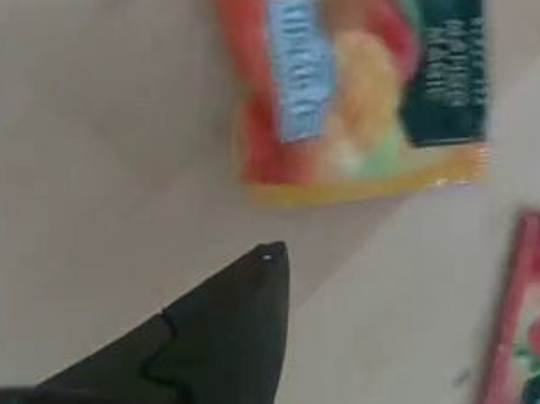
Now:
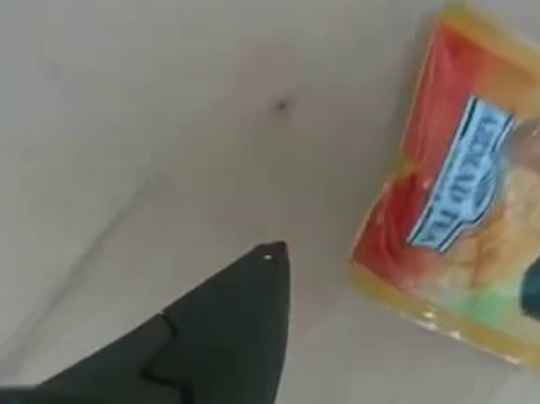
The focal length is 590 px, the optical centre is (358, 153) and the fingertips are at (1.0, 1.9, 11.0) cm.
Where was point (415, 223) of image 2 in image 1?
[281, 124]
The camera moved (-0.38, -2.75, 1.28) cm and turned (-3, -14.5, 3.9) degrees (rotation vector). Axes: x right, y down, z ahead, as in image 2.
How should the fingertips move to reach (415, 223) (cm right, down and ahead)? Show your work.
In image 1: (281, 124)
Lens distortion: small
With the camera's turn undone = (281, 124) rotated by (3, 14.5, -3.9) degrees = (428, 93)
Shift in y = 93 - 223 = -130 px
Pixels from centre = 93 - 153 = -60 px
Depth = (focal length * move down - pixels from centre * move ahead) / shift = (590 * (-2.75) - (-60) * 1.28) / (-130) = (-1622.5 - (-76.8)) / (-130) = -1545.7 / (-130) = 11.9 cm
Right of the camera = (x - centre x) * depth / focal length = (415 - 358) * 11.9 / 590 = 1.1 cm
Down from the camera = (y - centre y) * depth / focal length = (223 - 153) * 11.9 / 590 = 1.4 cm
Offset = (right, down, depth) - fingertips = (1.1, 1.4, 11.9) - (1.0, 1.9, 11.0) = (0.1, -0.5, 0.9) cm
Would the fingertips close on that exact spot? maybe
